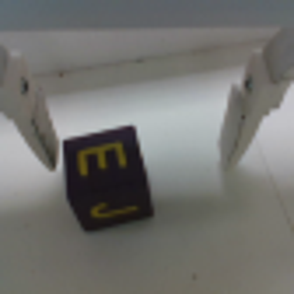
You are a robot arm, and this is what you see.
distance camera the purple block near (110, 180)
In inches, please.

About 5.9 in from the camera.

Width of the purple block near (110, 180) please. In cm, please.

Roughly 3.1 cm.

